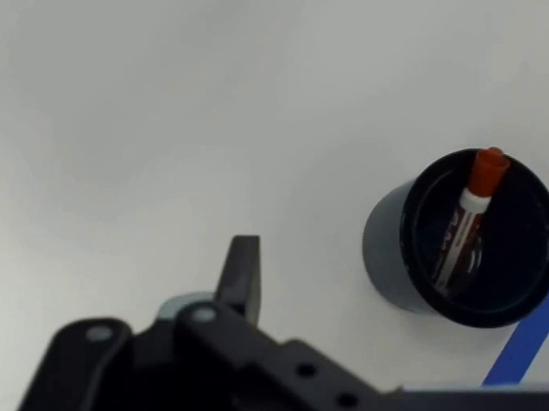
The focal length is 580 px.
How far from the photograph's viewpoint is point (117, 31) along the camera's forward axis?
409 millimetres

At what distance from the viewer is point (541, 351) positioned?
0.42 metres

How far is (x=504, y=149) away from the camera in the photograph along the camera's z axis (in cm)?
43.9

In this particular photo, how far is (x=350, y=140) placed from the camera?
0.42m

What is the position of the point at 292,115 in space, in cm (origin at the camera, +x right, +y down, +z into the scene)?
(1.3, -6.5, 41.9)

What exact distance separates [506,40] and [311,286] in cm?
25.2

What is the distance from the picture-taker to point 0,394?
0.37 metres

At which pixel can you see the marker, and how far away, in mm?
(483, 177), 326 mm

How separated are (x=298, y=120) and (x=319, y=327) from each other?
0.15 meters

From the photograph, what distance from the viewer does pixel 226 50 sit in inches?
16.46

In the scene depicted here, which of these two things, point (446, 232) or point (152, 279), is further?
point (152, 279)

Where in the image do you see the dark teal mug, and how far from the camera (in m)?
[386,253], 0.353 m

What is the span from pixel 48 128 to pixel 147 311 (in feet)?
0.45

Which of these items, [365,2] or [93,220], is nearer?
[93,220]

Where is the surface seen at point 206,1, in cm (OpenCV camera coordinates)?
(-4.9, -14.8, 42.1)

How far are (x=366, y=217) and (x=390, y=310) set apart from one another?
0.07m

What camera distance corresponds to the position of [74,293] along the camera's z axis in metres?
0.38

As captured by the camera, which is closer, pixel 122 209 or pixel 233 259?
pixel 233 259

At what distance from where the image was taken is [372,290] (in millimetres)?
408
